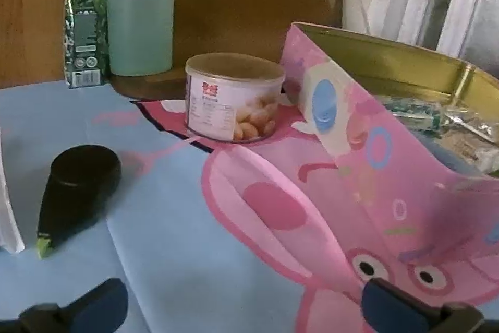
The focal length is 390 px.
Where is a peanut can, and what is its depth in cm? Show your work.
Location: (233, 97)
Opposite edges: (185, 96), (279, 98)
Size in the image = sqrt((279 - 185)**2 + (98 - 96)**2) = 94 px
Physical size ~ 7.7 cm
Distance from the camera = focal length * physical size / size in the image = 390 * 7.7 / 94 = 31.9 cm
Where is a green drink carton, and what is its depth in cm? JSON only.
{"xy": [87, 29], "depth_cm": 37.0}
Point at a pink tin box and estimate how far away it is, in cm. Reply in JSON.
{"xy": [423, 193], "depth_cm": 21.0}
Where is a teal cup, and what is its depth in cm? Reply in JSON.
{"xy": [142, 32], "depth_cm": 39.3}
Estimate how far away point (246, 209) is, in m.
0.239
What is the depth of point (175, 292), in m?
0.186
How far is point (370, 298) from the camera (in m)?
0.128
